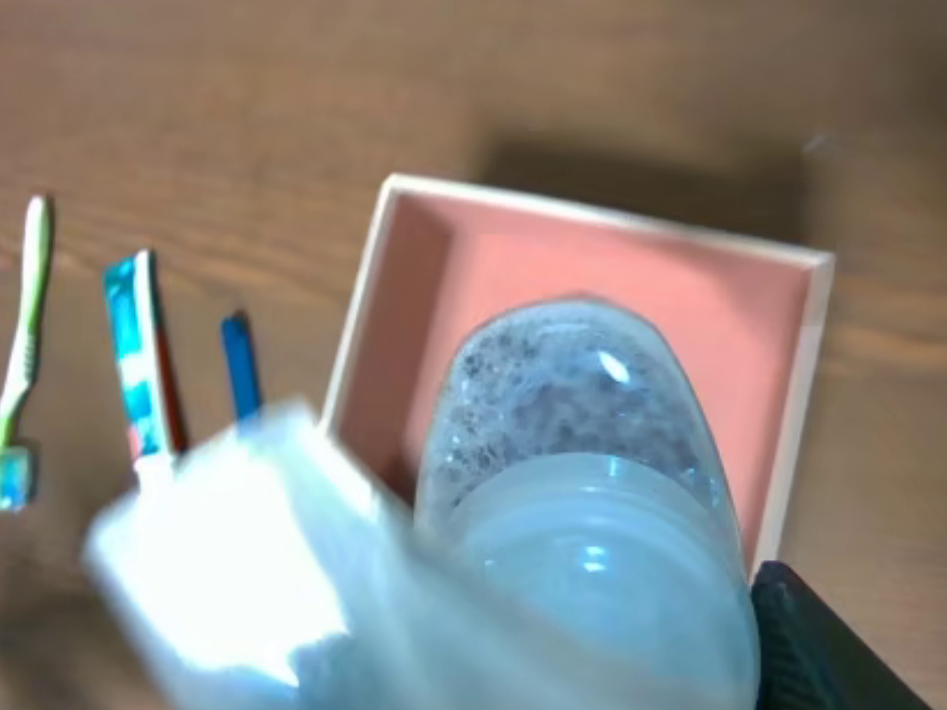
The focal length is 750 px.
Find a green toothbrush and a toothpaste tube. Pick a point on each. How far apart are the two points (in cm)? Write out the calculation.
Green toothbrush: at (5, 465), depth: about 44.2 cm
Toothpaste tube: at (132, 274), depth: about 44.2 cm
Gap across the image: about 13.8 cm
Depth gap = 44.2 - 44.2 = 0.0 cm
Straight-line distance = sqrt(gap across the image^2 + depth gap^2) = sqrt(13.8^2 + 0.0^2) = 13.8 cm
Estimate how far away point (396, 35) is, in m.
0.433
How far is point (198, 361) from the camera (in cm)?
43.5
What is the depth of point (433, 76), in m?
0.427
